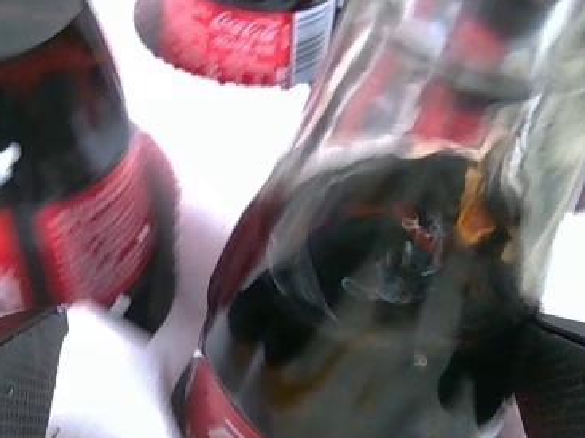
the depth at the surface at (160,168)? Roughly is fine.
14 cm
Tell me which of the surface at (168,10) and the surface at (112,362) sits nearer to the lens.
the surface at (112,362)
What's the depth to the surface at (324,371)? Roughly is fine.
8 cm
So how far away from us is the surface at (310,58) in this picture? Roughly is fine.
18 cm
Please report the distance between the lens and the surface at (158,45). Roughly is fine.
18 cm
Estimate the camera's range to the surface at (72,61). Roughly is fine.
10 cm
